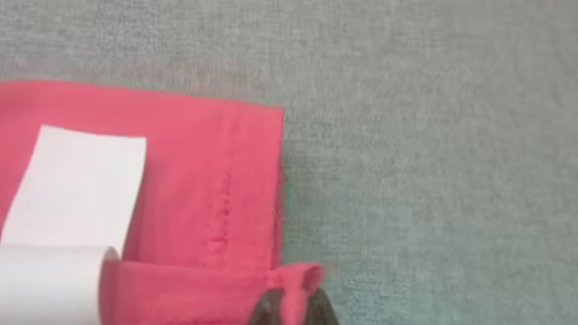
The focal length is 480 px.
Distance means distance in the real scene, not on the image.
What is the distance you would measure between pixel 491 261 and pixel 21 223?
13.2 cm

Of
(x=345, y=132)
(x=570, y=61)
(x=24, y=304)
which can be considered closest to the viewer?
(x=24, y=304)

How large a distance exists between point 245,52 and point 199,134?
6.1 cm

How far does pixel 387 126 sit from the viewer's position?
0.562 feet

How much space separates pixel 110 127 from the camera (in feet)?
0.42

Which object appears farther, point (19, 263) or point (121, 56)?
point (121, 56)

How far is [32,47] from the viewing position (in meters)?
0.17

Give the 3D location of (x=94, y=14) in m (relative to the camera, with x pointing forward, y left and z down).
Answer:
(0.180, 0.068, -0.050)

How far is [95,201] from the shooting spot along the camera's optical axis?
10.9 centimetres

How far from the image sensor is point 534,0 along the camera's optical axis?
22.2 centimetres

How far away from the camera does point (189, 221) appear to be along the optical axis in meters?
0.11

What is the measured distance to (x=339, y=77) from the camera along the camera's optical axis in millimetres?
180

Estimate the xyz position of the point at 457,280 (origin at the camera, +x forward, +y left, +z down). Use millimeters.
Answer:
(145, -52, 36)

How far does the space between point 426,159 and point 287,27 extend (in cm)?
7.0

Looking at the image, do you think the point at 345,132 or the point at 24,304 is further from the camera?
the point at 345,132

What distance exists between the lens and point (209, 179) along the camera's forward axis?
0.12 m

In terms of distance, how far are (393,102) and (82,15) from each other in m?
0.11

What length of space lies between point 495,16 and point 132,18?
0.464 ft

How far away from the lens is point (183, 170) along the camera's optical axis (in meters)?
0.12

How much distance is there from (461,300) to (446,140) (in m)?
0.06

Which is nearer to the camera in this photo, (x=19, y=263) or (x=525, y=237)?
(x=19, y=263)

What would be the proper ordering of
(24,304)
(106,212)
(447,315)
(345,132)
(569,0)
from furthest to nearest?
(569,0) → (345,132) → (447,315) → (106,212) → (24,304)

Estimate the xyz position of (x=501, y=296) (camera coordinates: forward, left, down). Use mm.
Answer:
(144, -66, 41)
